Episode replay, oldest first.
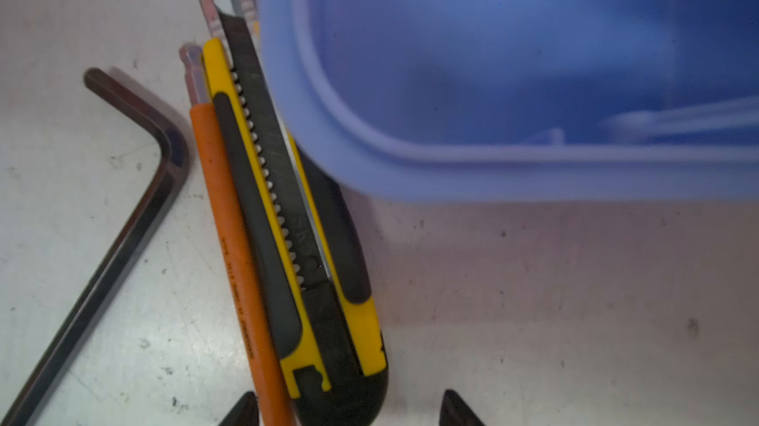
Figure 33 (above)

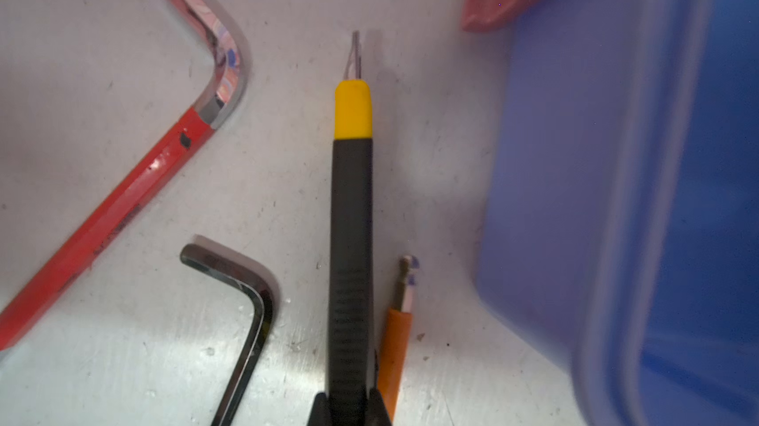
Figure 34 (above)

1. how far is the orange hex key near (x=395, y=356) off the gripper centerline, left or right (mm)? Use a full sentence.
I need to move sideways to line up with the orange hex key near (x=395, y=356), and the move is 23 mm right.
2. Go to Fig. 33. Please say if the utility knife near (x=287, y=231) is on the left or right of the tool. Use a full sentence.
With the gripper as reference, the utility knife near (x=287, y=231) sits to the left.
